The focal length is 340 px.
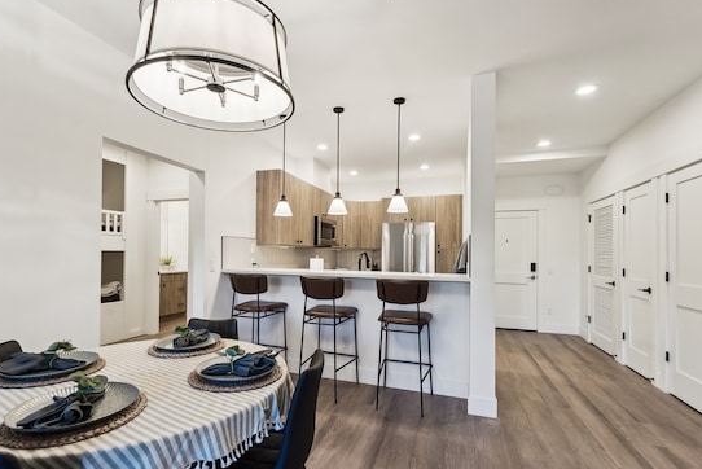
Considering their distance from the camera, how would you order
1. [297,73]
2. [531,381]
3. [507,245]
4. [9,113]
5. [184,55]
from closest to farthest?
1. [184,55]
2. [9,113]
3. [297,73]
4. [531,381]
5. [507,245]

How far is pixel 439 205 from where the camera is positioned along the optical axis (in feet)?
19.3

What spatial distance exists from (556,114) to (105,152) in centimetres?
555

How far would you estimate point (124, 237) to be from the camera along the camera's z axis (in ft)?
15.1

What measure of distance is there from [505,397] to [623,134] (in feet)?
11.2

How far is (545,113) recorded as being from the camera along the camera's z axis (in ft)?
12.1

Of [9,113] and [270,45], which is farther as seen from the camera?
[9,113]

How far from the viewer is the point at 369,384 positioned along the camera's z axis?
3.27m

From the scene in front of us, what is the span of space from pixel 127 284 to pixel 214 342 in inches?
145

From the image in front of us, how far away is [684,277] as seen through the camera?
3.07 m

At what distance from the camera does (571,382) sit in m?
3.44

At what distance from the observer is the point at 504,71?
288cm

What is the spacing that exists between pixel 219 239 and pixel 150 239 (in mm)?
1954

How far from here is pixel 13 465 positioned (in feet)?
2.25

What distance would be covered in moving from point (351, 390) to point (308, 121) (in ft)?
9.39

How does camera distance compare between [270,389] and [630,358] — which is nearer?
[270,389]

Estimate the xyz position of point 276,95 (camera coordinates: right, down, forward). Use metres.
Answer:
(-0.34, -0.63, 1.56)

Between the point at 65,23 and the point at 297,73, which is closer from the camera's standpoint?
the point at 65,23

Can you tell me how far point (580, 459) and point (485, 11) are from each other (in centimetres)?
282

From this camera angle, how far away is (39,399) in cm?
104

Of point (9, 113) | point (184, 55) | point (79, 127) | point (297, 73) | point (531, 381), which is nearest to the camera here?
point (184, 55)

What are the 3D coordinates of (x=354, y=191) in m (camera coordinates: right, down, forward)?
(0.05, -0.86, 6.97)

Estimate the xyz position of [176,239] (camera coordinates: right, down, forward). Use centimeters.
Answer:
(-376, 11, 715)
